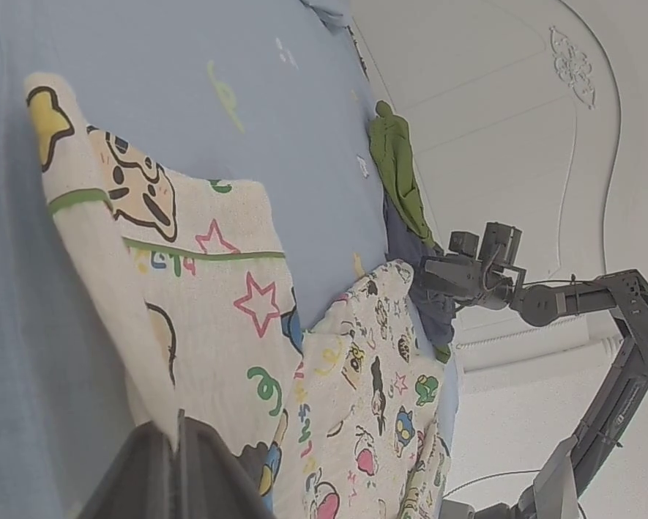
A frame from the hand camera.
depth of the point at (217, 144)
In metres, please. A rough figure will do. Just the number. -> 0.20
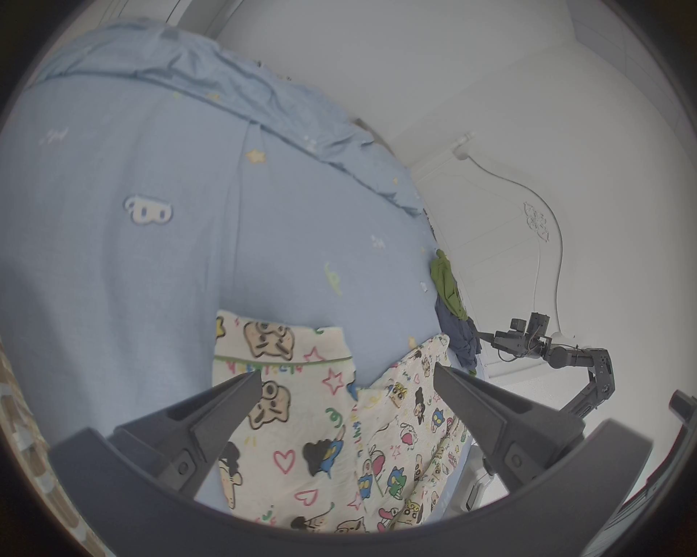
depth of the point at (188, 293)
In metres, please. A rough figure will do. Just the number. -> 0.13
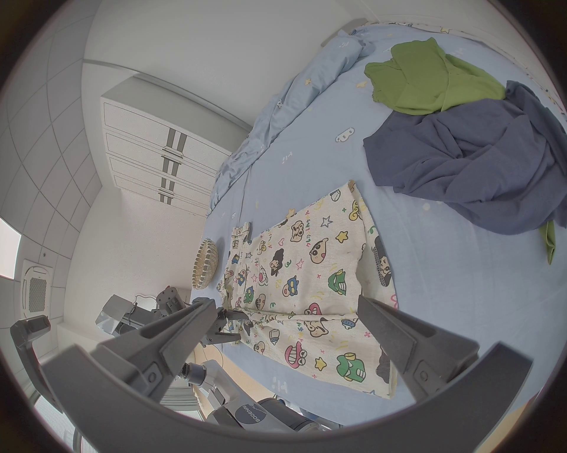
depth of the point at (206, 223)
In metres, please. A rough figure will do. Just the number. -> 1.40
